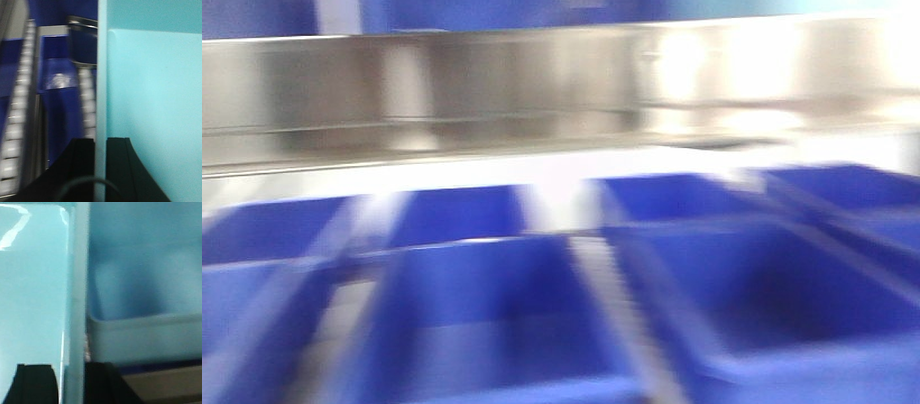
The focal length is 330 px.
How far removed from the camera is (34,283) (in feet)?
0.601

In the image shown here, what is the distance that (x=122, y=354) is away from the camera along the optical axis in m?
0.350

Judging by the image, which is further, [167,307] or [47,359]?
[167,307]

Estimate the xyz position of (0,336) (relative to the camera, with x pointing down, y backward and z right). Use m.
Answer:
(0.018, -0.170, -0.053)

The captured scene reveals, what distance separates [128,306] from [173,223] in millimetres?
151

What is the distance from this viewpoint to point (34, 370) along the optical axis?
0.332ft

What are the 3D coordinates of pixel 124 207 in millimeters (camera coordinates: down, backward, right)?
(-138, -478, 33)

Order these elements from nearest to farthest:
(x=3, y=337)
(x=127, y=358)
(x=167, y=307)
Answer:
(x=3, y=337) → (x=127, y=358) → (x=167, y=307)

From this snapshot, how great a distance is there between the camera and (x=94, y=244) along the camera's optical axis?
0.528 m

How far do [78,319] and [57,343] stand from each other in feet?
0.249

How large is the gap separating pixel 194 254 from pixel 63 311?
1.310 feet

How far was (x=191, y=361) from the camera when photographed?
1.256 ft

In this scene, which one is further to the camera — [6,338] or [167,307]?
[167,307]

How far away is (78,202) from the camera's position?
5.21 inches

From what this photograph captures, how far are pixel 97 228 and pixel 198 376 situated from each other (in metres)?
0.250

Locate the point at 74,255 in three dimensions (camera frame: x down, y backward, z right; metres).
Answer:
(-0.019, -0.130, -0.011)

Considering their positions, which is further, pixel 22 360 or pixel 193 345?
pixel 193 345

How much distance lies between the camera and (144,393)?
415mm

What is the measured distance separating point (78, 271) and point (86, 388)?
46 millimetres

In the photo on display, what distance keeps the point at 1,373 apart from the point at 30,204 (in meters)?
0.105

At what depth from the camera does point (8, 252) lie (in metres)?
0.182

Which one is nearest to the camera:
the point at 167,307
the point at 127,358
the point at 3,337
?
the point at 3,337

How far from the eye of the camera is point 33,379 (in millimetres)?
97
